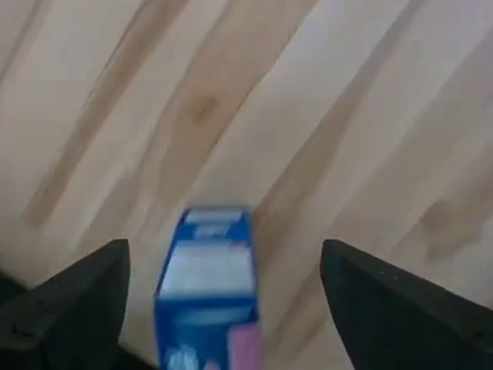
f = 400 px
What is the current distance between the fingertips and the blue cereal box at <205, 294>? ~4.8 centimetres
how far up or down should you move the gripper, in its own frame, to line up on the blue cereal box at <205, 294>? 3.5 centimetres down
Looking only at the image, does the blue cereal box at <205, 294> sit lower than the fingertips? yes
